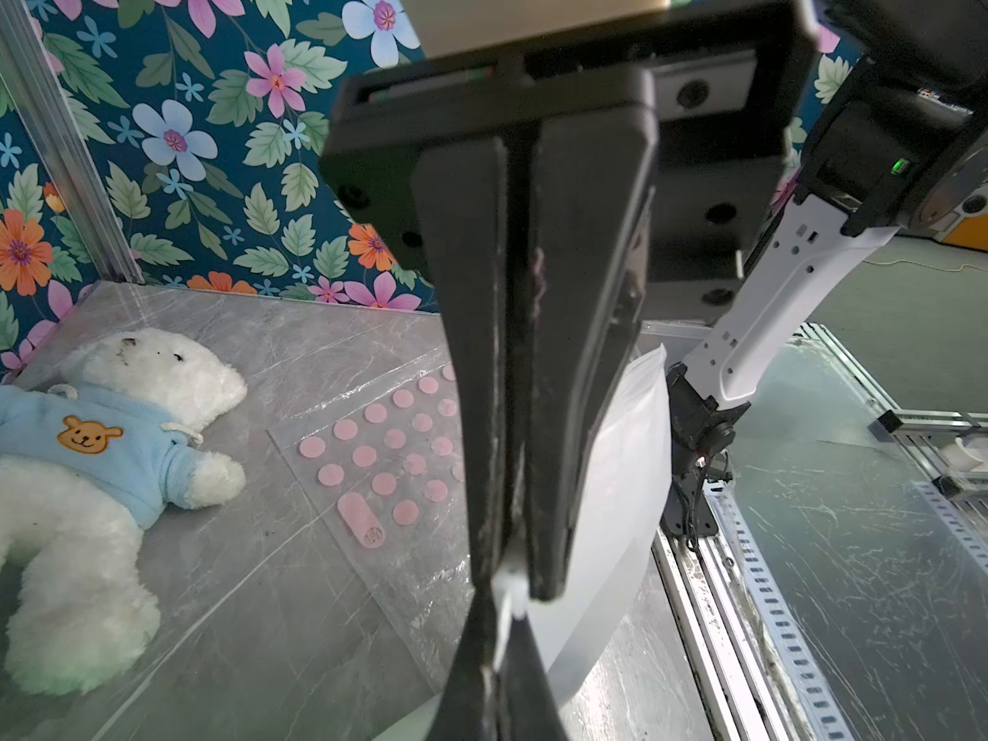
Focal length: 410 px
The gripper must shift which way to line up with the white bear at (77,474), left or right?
Left, I think.
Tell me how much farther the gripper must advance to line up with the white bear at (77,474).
19.3 centimetres.
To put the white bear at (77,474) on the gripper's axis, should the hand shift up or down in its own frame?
It's down.
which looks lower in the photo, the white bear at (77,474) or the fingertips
The fingertips are lower in the photo.
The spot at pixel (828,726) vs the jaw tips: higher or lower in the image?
In the image, the spot at pixel (828,726) appears lower than the jaw tips.
